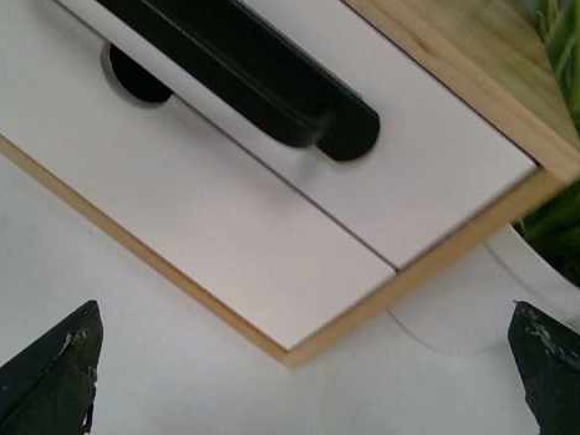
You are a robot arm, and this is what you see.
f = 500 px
Give me the range from the camera to pixel (397, 147). Answer in m. Return JSON.

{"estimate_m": 0.20}

How much greater is the camera distance to pixel (10, 316) than to pixel (203, 25) in m? Return JSON.

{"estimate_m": 0.06}

From the camera, how far is pixel (36, 160) in m? Return JSON.

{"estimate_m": 0.28}

Under 0.1 m from the camera, pixel (29, 250)? Return JSON.

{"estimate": false}

What depth does the camera see pixel (300, 96) at in m? Return JSON.

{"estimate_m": 0.19}

i need the depth for pixel (413, 81)
Answer in m. Return JSON.

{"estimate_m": 0.19}

